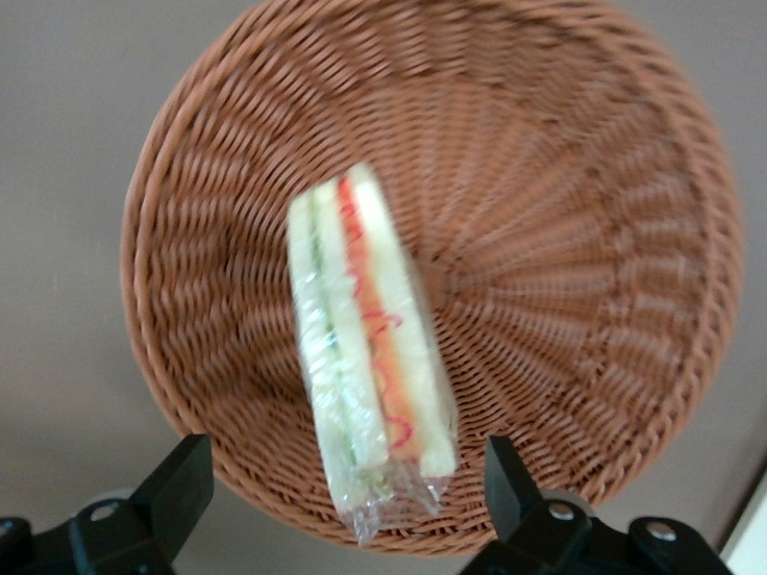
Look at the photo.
basket visible - Yes.
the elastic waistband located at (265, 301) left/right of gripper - No elastic waistband in view.
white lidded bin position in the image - Not in frame.
